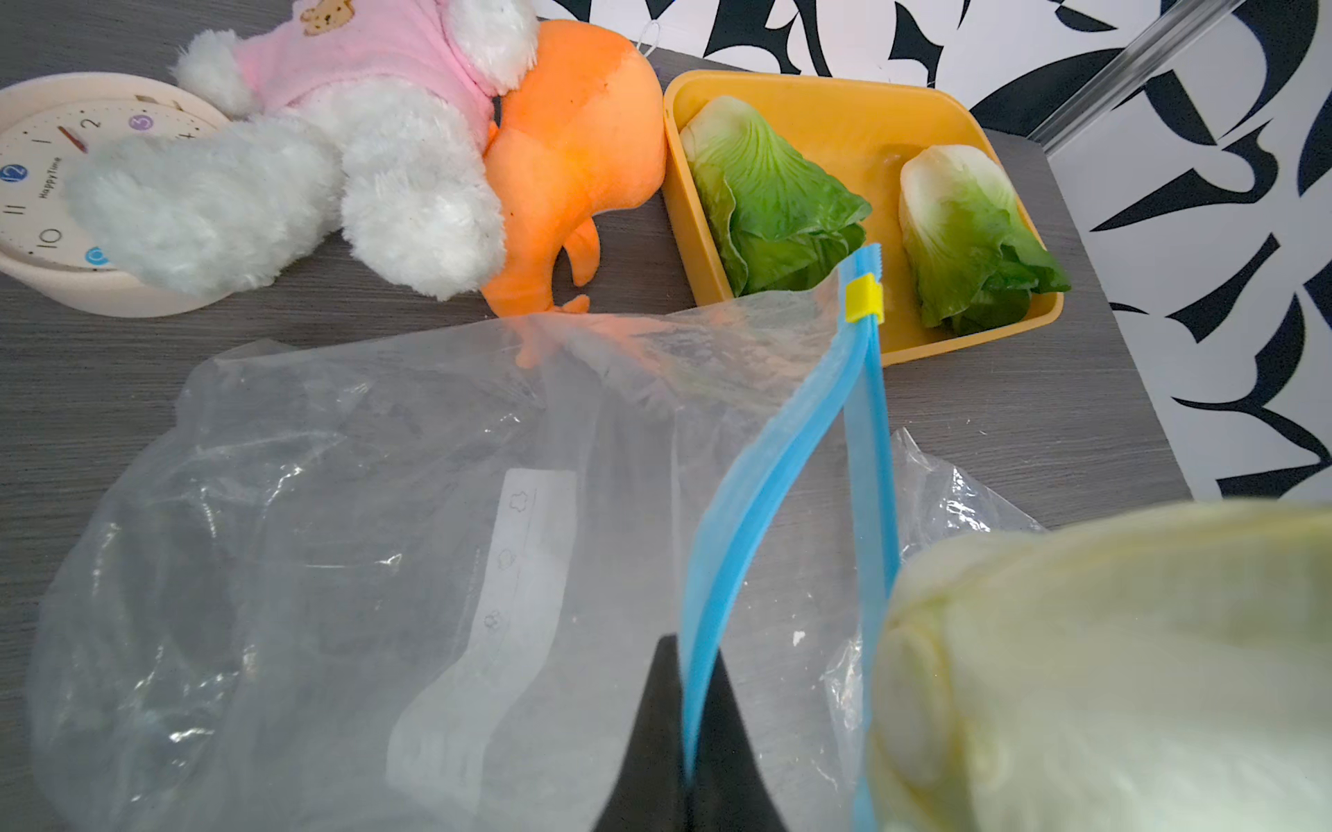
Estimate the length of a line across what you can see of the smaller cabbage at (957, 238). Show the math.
Actual size: about 16.7 cm
Opposite edges: (910, 160), (1009, 323)
Size in pixels = sqrt((1009 - 910)^2 + (323 - 160)^2) = 191 px
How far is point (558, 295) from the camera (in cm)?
33.4
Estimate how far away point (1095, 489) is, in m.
0.456
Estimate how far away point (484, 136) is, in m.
0.278
